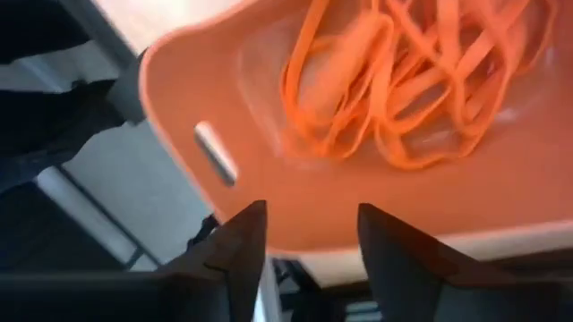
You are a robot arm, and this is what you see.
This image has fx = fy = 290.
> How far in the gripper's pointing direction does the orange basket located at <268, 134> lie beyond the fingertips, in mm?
64 mm
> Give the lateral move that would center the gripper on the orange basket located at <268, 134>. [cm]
2.2 cm left
